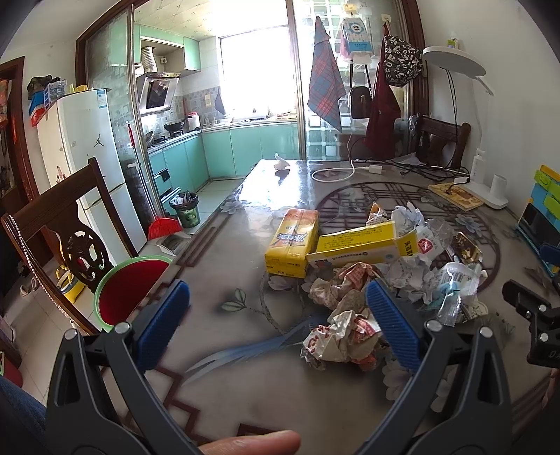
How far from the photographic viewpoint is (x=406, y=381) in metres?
0.140

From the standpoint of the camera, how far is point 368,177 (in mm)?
604

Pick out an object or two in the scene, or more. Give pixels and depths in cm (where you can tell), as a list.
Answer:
- wooden chair [63, 238]
- patterned table [244, 403]: 14.8 cm
- fridge [89, 128]

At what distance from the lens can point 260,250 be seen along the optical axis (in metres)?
0.357

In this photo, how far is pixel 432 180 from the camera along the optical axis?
56.9cm

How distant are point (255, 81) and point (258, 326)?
10.607 feet

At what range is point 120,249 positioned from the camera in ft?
4.599

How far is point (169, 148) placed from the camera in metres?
2.033

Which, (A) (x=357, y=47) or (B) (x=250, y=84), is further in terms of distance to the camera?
(B) (x=250, y=84)

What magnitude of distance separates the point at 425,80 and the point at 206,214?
2166mm

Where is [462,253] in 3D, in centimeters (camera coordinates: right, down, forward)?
(31.1, 5.7, 26.2)

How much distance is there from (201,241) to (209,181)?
2787 mm

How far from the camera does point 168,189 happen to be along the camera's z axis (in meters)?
2.071

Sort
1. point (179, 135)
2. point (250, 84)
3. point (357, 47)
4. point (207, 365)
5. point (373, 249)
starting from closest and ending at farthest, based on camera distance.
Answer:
point (207, 365) < point (373, 249) < point (357, 47) < point (179, 135) < point (250, 84)

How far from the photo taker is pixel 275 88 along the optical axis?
2645mm

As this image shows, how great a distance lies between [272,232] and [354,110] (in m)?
0.989

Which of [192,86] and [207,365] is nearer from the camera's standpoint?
[207,365]

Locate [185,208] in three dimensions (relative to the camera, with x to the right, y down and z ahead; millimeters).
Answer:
(-831, -100, 1791)
